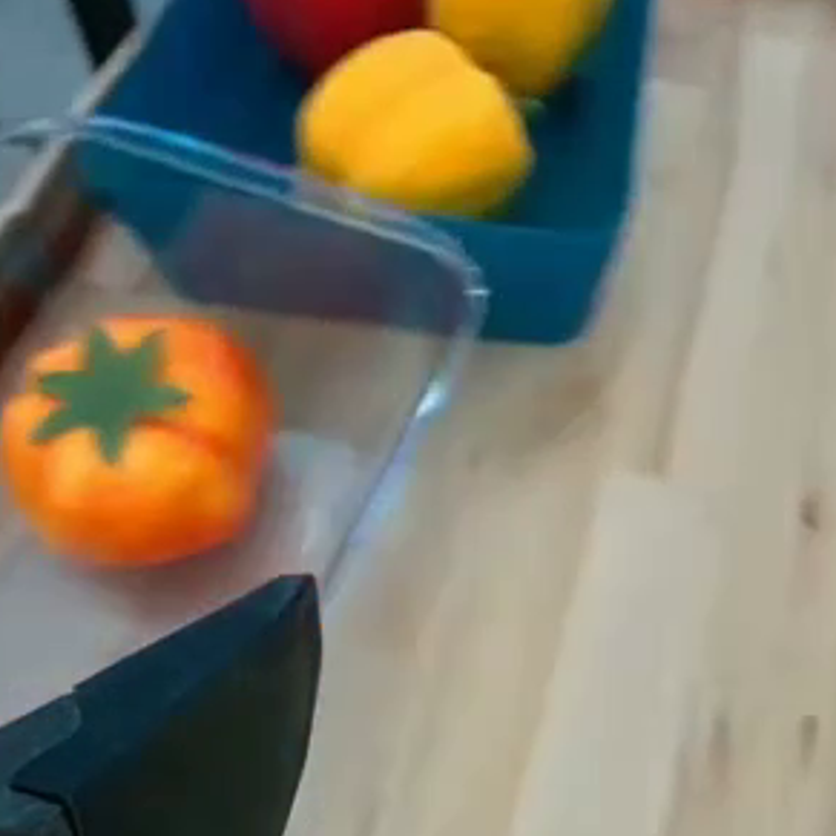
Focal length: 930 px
Along the camera's viewing axis, the orange tomato is 25.7cm out.
For the orange tomato, the width is 7.4cm.
